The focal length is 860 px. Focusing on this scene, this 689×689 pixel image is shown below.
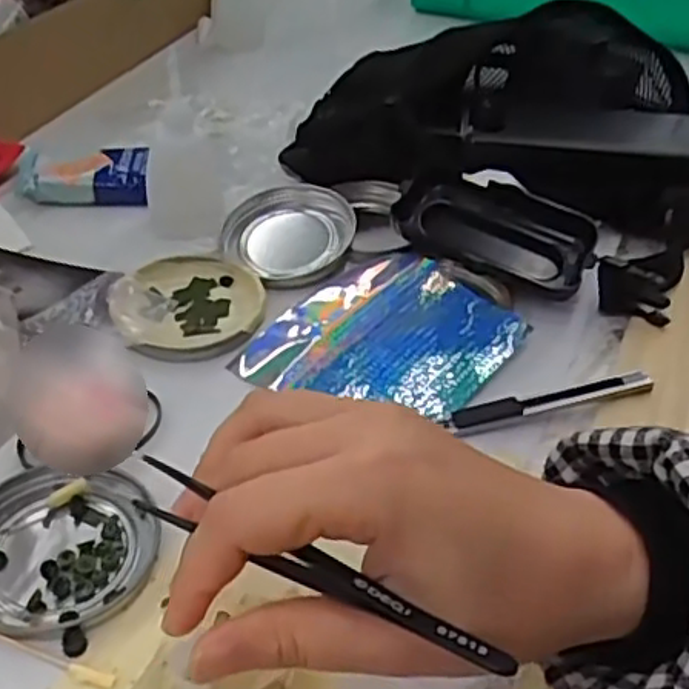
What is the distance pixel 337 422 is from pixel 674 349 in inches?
10.26

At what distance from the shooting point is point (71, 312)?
0.450 metres

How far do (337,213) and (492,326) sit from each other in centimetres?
13.1

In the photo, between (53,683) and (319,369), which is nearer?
(53,683)

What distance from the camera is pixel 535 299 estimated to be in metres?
0.471

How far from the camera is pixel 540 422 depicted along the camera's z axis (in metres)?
0.409

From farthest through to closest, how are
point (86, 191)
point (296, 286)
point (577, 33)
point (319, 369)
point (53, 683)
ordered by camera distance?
point (577, 33) → point (86, 191) → point (296, 286) → point (319, 369) → point (53, 683)

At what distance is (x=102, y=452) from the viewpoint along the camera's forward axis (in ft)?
1.221

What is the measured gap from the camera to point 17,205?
0.529 m

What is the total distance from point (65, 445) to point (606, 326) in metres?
0.286

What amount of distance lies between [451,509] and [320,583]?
4.2cm

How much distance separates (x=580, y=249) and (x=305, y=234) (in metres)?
0.158

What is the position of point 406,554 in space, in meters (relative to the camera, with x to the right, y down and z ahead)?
(0.017, 0.056, 0.232)

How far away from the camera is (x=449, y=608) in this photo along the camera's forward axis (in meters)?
0.235

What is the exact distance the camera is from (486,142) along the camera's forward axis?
547 mm

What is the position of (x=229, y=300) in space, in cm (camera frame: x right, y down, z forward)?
(-6.3, -2.4, 47.4)

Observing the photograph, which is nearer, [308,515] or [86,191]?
[308,515]

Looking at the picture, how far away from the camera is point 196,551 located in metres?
0.237

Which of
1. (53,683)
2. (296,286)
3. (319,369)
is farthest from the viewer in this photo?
(296,286)

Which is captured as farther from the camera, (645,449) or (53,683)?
(53,683)

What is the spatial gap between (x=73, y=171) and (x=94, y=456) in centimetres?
23.8

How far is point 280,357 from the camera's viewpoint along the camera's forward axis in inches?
16.85

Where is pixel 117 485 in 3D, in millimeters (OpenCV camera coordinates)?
(-97, 60, 367)
